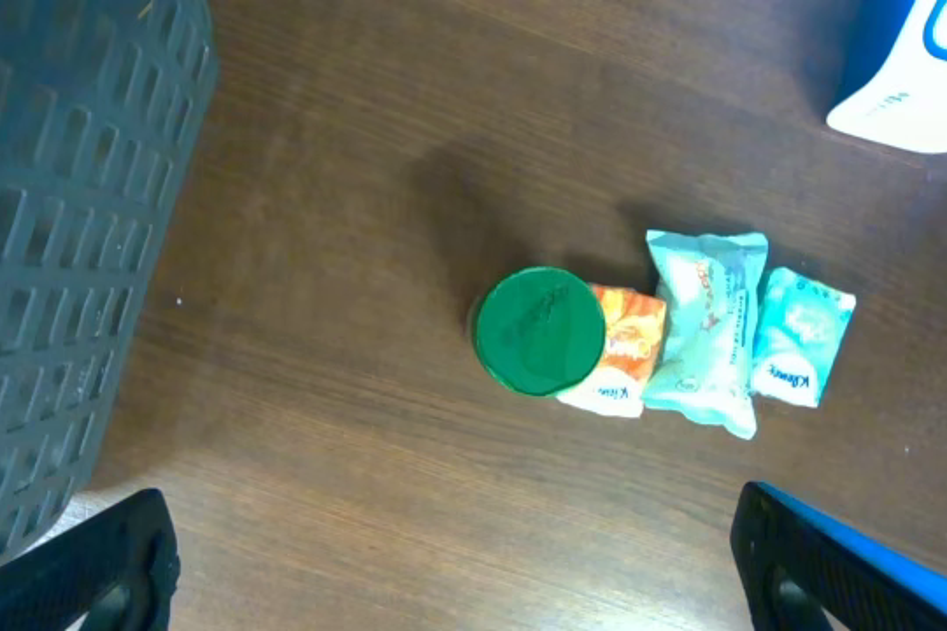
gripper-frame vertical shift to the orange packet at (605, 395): 0.119 m down.
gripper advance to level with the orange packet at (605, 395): 0.214 m.
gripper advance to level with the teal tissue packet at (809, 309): 0.240 m.
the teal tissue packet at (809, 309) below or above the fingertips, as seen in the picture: Above.
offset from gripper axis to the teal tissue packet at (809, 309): 0.213 m right, 0.074 m down.
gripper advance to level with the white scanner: 0.270 m.
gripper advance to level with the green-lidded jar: 0.185 m.
